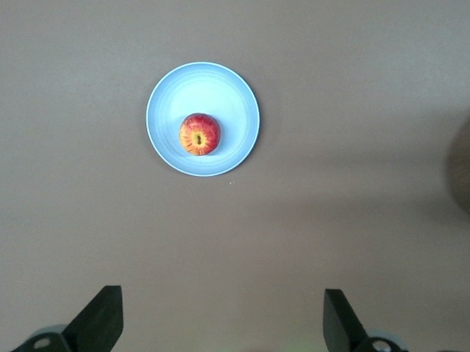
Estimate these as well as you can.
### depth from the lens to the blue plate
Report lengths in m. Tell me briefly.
Close to 0.605 meters.

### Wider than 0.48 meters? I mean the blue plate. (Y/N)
N

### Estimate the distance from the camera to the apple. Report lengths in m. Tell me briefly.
Somewhere near 0.563 meters.

